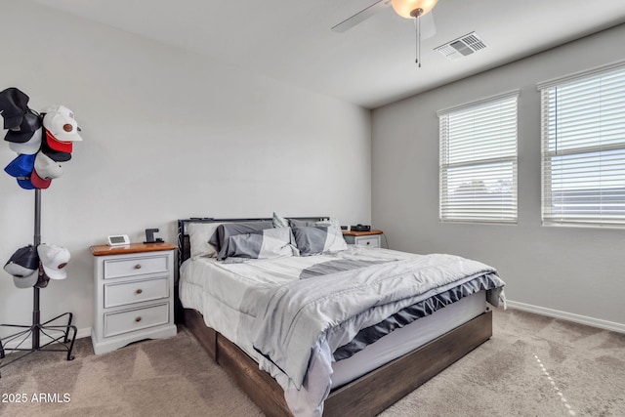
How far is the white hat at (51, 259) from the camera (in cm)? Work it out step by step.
Edges: (53, 244), (53, 279)
Physical span: about 24.4 cm
Apparent span = 279 - 244 = 35 px
Focal length: about 300 px
Depth = focal length * physical span / apparent span = 300 * 24.4 / 35 = 209.1 cm
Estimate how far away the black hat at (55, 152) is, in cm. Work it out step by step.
Edges: (40, 148), (72, 155)
Physical span: about 23.1 cm
Apparent span = sqrt((72 - 40)^2 + (155 - 148)^2) = 33 px
Depth = focal length * physical span / apparent span = 300 * 23.1 / 33 = 210.0 cm
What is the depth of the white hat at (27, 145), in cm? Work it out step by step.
Edges: (8, 147), (41, 132)
Physical span: about 24.4 cm
Apparent span = sqrt((41 - 8)^2 + (147 - 132)^2) = 36 px
Depth = focal length * physical span / apparent span = 300 * 24.4 / 36 = 203.3 cm
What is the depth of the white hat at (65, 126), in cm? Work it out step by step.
Edges: (42, 123), (78, 123)
Physical span: about 24.8 cm
Apparent span = 78 - 42 = 36 px
Depth = focal length * physical span / apparent span = 300 * 24.8 / 36 = 206.7 cm
